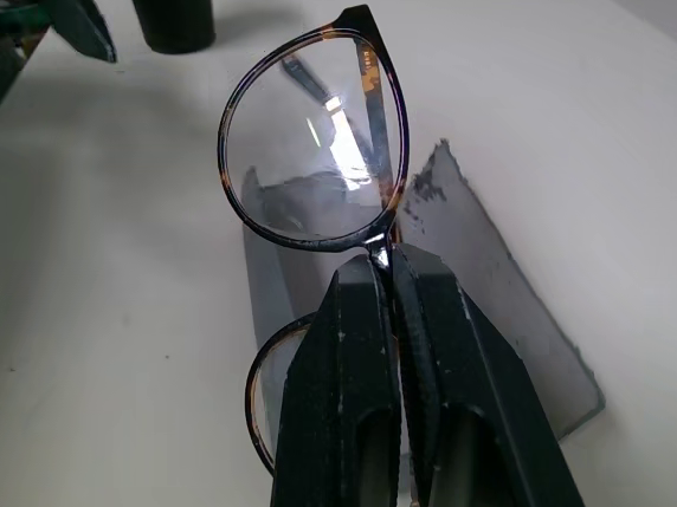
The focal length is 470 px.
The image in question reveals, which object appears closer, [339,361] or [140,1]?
[339,361]

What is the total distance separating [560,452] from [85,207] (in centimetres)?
26.8

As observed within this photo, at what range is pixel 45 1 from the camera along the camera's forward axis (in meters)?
0.193

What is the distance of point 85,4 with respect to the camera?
0.620 feet

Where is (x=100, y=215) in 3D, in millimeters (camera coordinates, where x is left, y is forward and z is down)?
(132, 255, -21)

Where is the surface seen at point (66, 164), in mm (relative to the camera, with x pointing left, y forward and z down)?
(169, 284, -56)

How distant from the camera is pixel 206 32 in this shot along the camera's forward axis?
1.273 feet

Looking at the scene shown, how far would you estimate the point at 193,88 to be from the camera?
1.151 ft

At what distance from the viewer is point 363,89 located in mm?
117

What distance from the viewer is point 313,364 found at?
0.068m

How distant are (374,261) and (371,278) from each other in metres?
0.024

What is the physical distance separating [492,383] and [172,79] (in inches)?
14.44

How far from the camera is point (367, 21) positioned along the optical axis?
0.110 metres

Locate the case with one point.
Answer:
(483, 277)

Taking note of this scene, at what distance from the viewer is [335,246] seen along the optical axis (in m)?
0.118

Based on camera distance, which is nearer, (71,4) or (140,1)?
(71,4)

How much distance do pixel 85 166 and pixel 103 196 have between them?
0.115 feet

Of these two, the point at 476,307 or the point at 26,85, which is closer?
the point at 476,307
